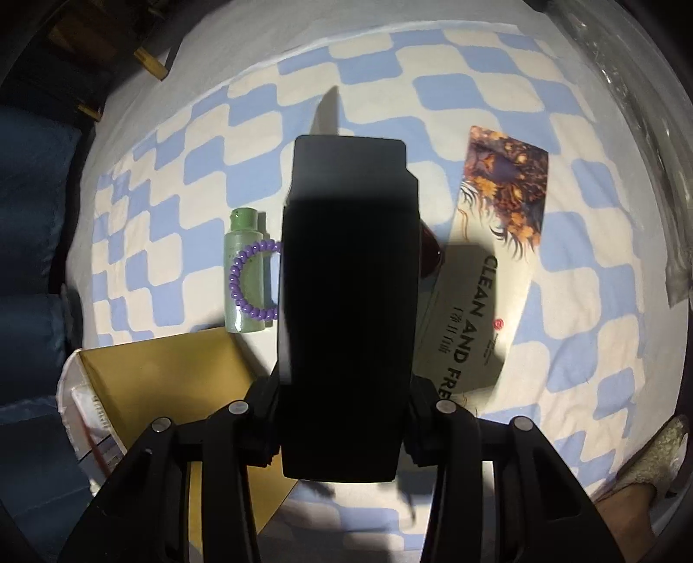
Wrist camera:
Question: Which of point (129, 311) and point (364, 346) is at the front, depth-wise?
Answer: Point (364, 346) sits closer.

Question: Which of point (322, 296) and point (509, 265) is at the front, depth-wise?
Answer: Point (322, 296) sits closer.

Question: Which of point (309, 211) and point (343, 96) is at the front, depth-wise?
Answer: Point (309, 211) sits closer.

Question: how far is it point (509, 265) to point (343, 96)
Answer: ~206 mm

Question: Would you say point (315, 266) lies more than 50 mm from where the camera is? Reply YES or NO.
Answer: YES

Question: Not the pixel distance, the real one: how far is point (322, 296) from point (309, 211)?
Answer: approx 29 mm

